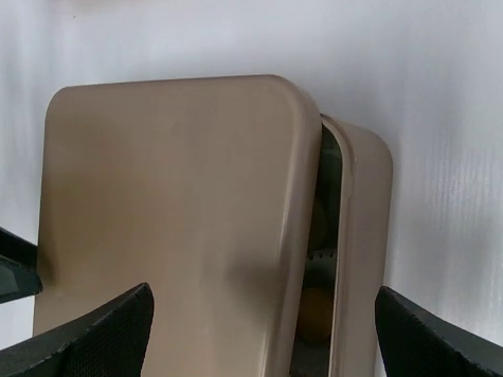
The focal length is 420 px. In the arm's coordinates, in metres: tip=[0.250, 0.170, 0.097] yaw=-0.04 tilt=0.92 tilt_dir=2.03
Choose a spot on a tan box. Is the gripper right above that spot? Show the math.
Tan box: at (180, 182)
Spot straight below the gripper: (278, 293)
Gap right in the image ≈ -0.051 m
Gap up in the image ≈ 0.043 m
Image right, in the arm's axes = (cos(yaw), sin(yaw)) = (cos(-0.04), sin(-0.04)) = (0.999, -0.040)
Image up, in the arm's axes = (-sin(yaw), cos(yaw)) = (0.040, 0.999)
Move = gap right × image right + gap up × image up = -0.051 × (0.999, -0.040) + 0.043 × (0.040, 0.999) = (-0.049, 0.045) m
Goal = tip + move = (0.250, 0.170) + (-0.049, 0.045) = (0.201, 0.215) m
Length of the move = √((-0.049)² + 0.045²) = 0.067 m
Lined up (within 0.02 m)? 0.067 ≥ 0.02, so no
